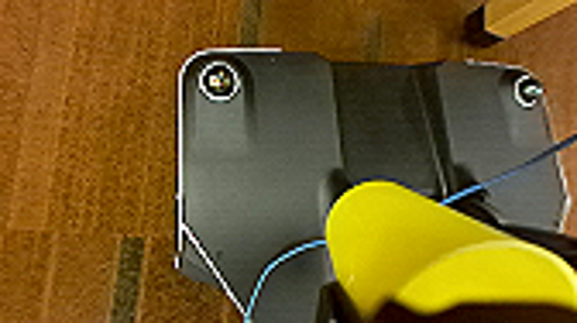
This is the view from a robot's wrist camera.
Operator: Looking at this photo, what's the depth of the point at (214, 297)? I need it in centimeters. Digits only.
Robot: 68.7
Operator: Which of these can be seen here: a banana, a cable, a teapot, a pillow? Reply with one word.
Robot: Cable
Operator: Give me the range from the camera to the point at (125, 142). I need it in centimeters. Digits only.
Robot: 66.6
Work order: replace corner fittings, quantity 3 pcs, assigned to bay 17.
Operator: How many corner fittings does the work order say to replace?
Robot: The work order says to replace 3 pcs.
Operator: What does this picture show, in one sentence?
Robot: A smooth yellow rounded object sits in front of a dark grey panel with round fittings at its corners, with a thin blue cord running across and a brown floor around it.
Operator: Say whether the wooden floor at pixel (77, 173) is located less than 150 centimeters from the camera that shot this. Return a boolean.
Robot: true
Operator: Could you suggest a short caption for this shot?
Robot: Yellow object above a dark panel
Operator: How far are the wooden floor at pixel (77, 173) and the point at (348, 211) from each other? I need it in centimeters. Digits only.
Robot: 65.6
